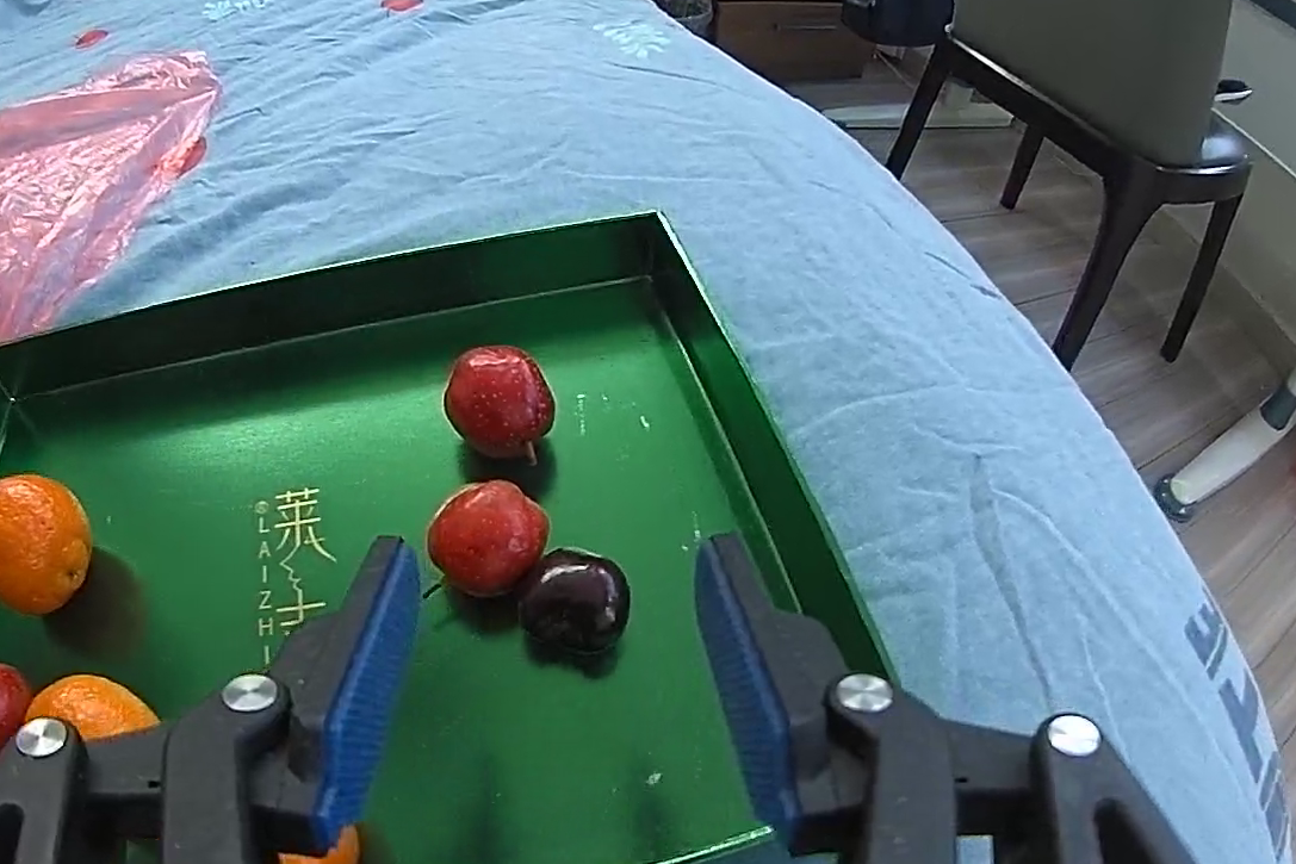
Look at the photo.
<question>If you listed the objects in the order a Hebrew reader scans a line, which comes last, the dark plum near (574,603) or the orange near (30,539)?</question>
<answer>the orange</answer>
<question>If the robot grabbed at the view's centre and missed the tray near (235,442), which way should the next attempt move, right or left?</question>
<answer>left</answer>
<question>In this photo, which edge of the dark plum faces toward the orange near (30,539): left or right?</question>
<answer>left</answer>
